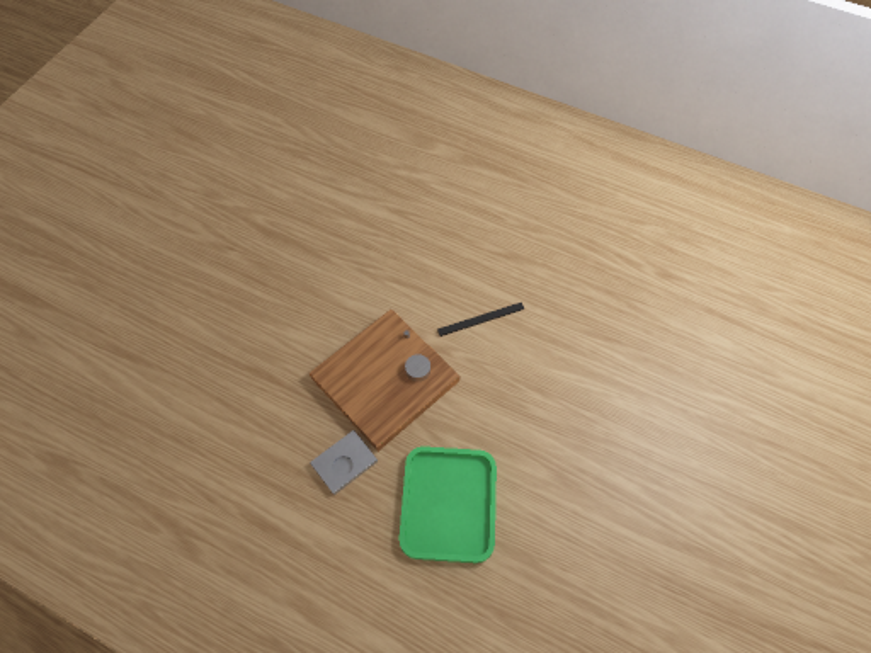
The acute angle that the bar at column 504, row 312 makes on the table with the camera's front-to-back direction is 69 deg.
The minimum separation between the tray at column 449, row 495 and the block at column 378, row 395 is 0.033 metres.
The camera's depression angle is 62 deg.
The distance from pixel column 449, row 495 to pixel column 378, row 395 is 0.165 metres.
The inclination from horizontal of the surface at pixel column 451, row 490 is 0 deg.
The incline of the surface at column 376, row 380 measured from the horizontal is 0 deg.
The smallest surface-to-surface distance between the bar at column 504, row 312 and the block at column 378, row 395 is 0.028 metres.
